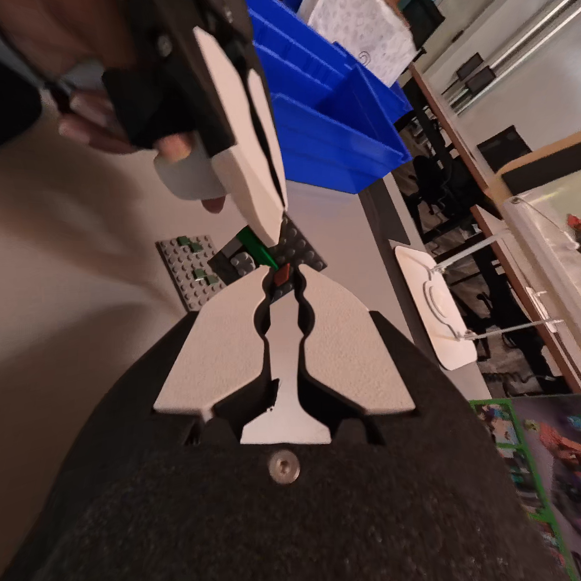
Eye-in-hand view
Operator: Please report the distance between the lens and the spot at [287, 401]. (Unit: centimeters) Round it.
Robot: 22 cm.
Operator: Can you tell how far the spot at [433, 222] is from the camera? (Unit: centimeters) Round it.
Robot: 304 cm.
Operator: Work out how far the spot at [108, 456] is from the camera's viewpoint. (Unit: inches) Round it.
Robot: 2 in.
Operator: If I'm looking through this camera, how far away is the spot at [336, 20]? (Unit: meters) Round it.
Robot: 0.48 m.
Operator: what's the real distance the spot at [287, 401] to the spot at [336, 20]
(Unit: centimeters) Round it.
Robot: 67 cm.
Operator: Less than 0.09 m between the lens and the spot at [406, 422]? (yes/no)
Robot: Yes.
